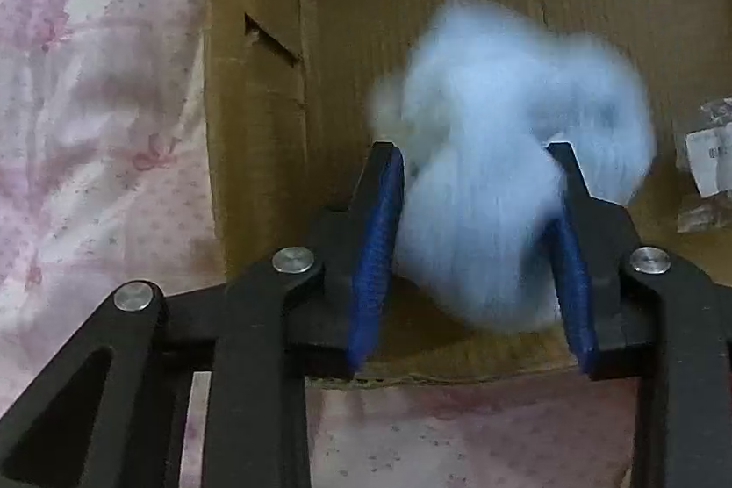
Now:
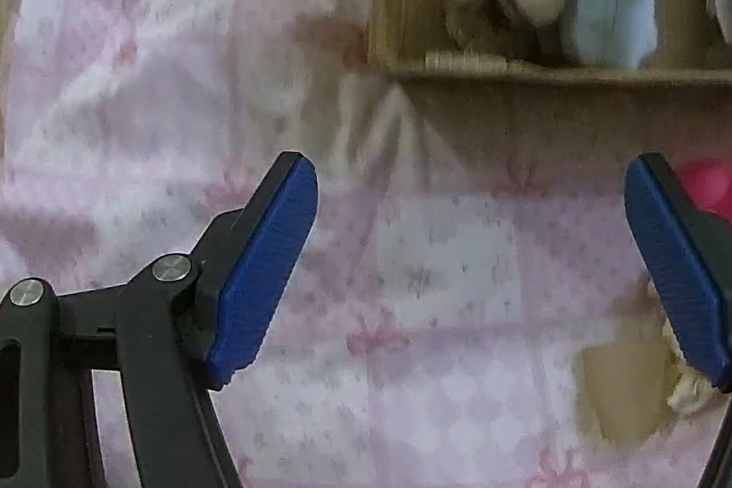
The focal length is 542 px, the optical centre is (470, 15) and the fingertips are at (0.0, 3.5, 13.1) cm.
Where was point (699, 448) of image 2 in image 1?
out of view
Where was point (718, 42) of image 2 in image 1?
[691, 197]
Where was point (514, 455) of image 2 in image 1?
out of view
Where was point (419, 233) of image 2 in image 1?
[361, 464]
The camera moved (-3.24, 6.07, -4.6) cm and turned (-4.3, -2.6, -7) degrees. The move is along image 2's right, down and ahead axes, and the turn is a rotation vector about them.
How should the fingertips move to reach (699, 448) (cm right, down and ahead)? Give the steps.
Match in image 1: out of view, so can't triangulate
Depth by eye: about 15.3 cm
Right of the camera: about 9.3 cm
Down from the camera: about 17.7 cm
From the fingertips = (right, down, depth) - fingertips = (9.3, 17.7, 15.3) - (0.0, 3.5, 13.1) = (9.3, 14.2, 2.2) cm
If I closed now, would that point be between the fingertips? no
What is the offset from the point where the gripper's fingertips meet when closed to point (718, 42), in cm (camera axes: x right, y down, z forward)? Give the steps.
Match in image 1: (691, 197)
Lens distortion: too large to triangulate
Depth by eye: about 26.4 cm
Right of the camera: about 13.0 cm
Down from the camera: about 1.4 cm
From the fingertips = (right, down, depth) - fingertips = (13.0, 1.4, 26.4) - (0.0, 3.5, 13.1) = (13.0, -2.1, 13.3) cm
If I closed now, would that point be between the fingertips? no
